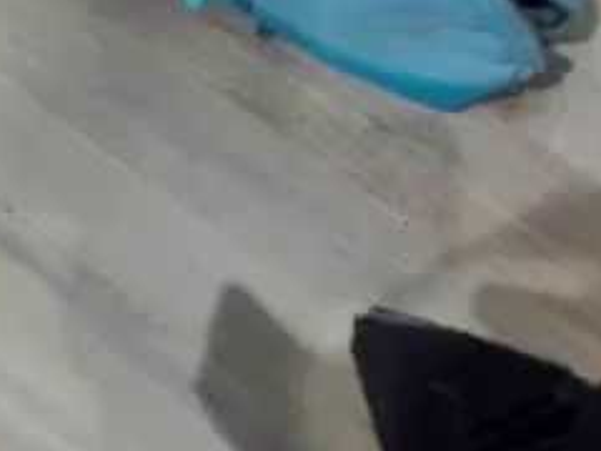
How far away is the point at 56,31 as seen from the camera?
15.18 inches

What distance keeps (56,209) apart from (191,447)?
0.117 meters

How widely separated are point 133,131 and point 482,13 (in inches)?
6.28

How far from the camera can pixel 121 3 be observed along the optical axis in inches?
14.90

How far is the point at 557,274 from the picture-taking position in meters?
0.340

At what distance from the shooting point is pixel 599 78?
33.7 cm

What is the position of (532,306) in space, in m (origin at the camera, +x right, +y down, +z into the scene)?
(0.080, 0.029, 0.342)

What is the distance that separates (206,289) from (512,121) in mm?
130

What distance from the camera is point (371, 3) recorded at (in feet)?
0.953

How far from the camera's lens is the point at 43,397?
389 mm

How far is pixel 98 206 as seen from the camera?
1.252 feet

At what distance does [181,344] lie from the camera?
374 millimetres

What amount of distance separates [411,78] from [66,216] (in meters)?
0.158

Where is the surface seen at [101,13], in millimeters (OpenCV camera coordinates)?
(-84, -89, 380)

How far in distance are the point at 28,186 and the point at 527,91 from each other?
20.3cm

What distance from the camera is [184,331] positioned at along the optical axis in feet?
1.225

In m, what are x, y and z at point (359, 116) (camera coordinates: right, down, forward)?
(0.021, -0.041, 0.356)

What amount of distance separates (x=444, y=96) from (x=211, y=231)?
104 millimetres
